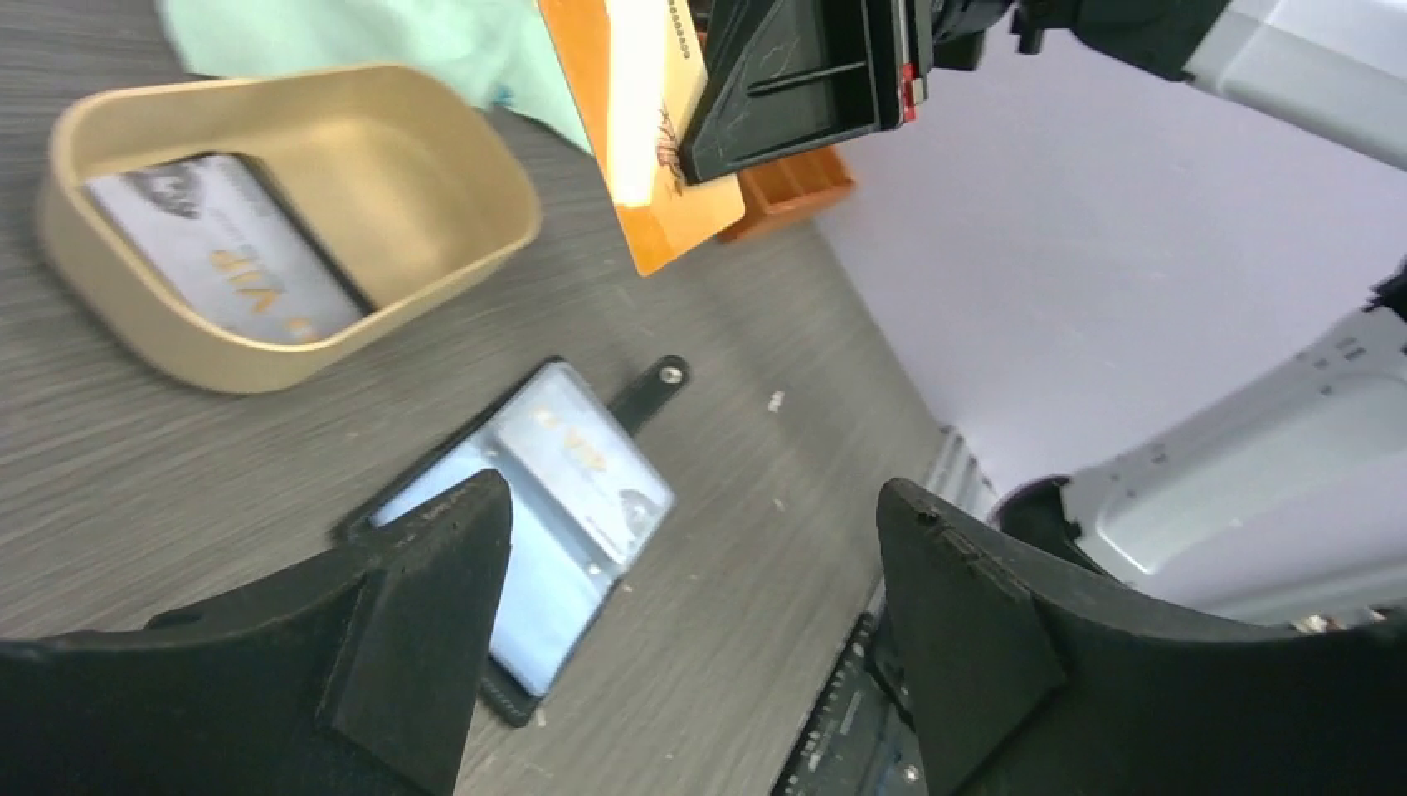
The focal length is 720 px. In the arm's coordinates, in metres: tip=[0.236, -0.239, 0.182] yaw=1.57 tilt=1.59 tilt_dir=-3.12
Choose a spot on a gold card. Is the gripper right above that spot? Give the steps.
Gold card: at (628, 40)
Spot straight below the gripper: (343, 693)
Error right in the image ≈ -0.041 m (as if seen from straight overhead; perspective puts the point's pixel right of the landing spot)
Error up in the image ≈ 0.131 m
Image right, in the arm's axes = (cos(yaw), sin(yaw)) = (cos(1.57), sin(1.57)) = (0.001, 1.000)
Image up, in the arm's axes = (-sin(yaw), cos(yaw)) = (-1.000, 0.001)
Move = error right × image right + error up × image up = -0.041 × (0.001, 1.000) + 0.131 × (-1.000, 0.001) = (-0.131, -0.041) m
New position = tip + move = (0.236, -0.239) + (-0.131, -0.041) = (0.105, -0.280) m
Length of the move = √((-0.131)² + (-0.041)²) = 0.137 m
Lined up (within 0.02 m)? 0.137 ≥ 0.02, so no
